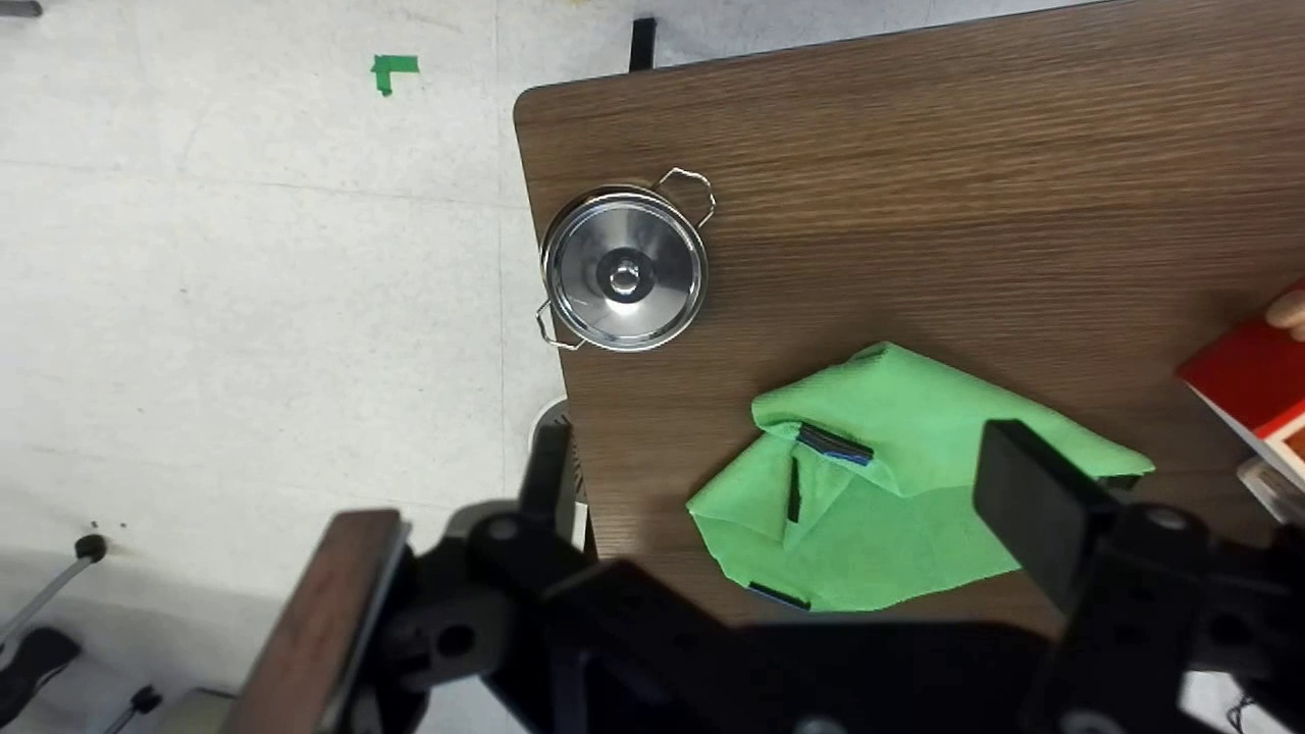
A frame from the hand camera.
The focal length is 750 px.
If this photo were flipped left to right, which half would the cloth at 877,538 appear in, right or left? Left.
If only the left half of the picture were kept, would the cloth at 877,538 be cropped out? Yes.
